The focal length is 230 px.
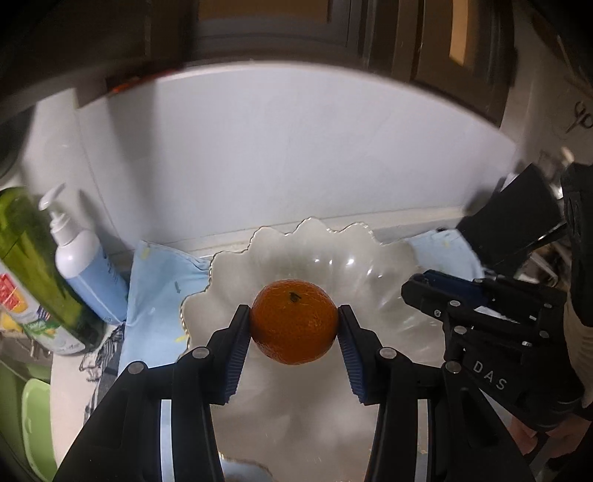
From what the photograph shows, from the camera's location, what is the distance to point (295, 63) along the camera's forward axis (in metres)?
0.167

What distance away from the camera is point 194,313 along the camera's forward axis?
18.7 cm

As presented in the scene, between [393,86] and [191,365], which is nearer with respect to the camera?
[191,365]

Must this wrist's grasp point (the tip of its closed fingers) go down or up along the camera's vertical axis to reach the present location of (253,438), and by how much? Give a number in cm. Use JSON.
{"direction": "down", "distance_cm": 11.3}

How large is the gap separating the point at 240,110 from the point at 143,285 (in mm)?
221

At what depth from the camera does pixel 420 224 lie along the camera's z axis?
35.1cm

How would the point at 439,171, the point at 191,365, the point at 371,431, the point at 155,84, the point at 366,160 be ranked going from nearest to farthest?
the point at 191,365, the point at 155,84, the point at 371,431, the point at 366,160, the point at 439,171

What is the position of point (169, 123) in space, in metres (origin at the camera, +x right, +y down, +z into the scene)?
(-0.113, -0.116, 0.160)

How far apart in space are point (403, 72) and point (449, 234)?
0.280 m

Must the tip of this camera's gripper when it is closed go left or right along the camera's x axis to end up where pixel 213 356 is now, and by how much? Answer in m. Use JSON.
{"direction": "left", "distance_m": 0.030}

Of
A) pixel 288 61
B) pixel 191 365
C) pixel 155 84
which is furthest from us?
pixel 288 61

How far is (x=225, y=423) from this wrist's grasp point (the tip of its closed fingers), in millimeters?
111

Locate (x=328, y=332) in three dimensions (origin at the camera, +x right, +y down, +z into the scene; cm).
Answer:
(1.6, 3.7, 10.1)

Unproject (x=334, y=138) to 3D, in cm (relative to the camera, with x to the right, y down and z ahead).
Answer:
(4.3, -12.3, 22.2)

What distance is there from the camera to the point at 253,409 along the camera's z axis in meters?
0.168

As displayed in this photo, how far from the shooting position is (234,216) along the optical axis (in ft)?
0.848

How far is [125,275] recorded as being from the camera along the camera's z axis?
0.763 ft

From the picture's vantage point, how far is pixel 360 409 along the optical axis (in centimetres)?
17.6

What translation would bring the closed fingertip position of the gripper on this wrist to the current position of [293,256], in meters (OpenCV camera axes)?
(0.000, -0.030, 0.144)

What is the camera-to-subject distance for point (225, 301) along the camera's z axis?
22.6 centimetres

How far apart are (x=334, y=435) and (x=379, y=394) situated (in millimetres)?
149

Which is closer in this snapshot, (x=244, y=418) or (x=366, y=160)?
(x=244, y=418)

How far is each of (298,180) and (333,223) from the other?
0.086 meters

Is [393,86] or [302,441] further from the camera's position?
[393,86]

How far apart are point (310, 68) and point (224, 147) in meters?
0.114

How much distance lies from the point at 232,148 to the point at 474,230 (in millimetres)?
440

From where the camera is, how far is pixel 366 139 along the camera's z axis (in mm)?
232
